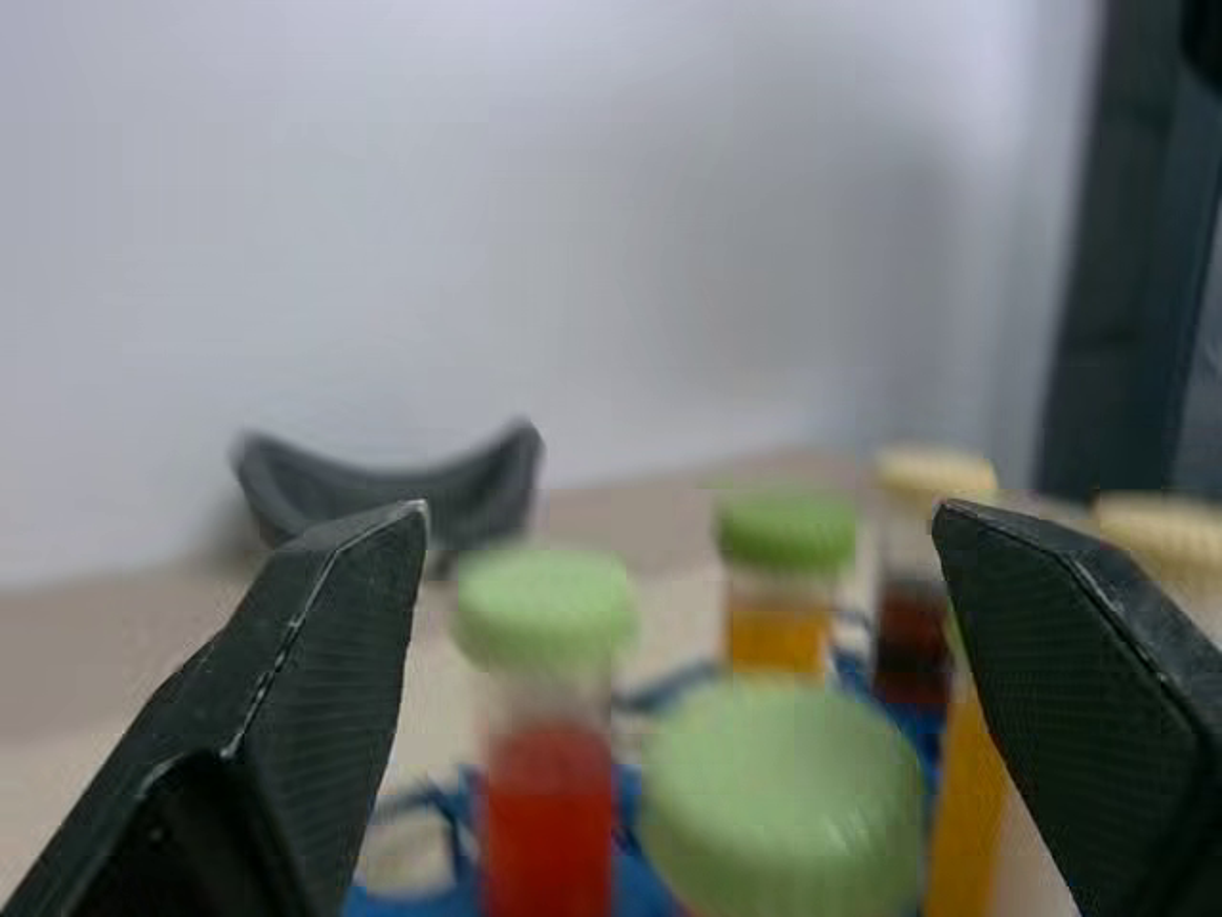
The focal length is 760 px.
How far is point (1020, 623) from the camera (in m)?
0.08
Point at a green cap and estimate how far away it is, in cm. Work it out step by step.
Location: (783, 788)
Edge pixels: (644, 797), (923, 797)
Size in the image = 923 - 644 = 279 px
Physical size ≈ 3.6 cm
Depth = focal length * physical size / size in the image = 760 * 3.6 / 279 = 9.8 cm
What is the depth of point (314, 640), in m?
0.07
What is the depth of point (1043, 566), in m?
0.07
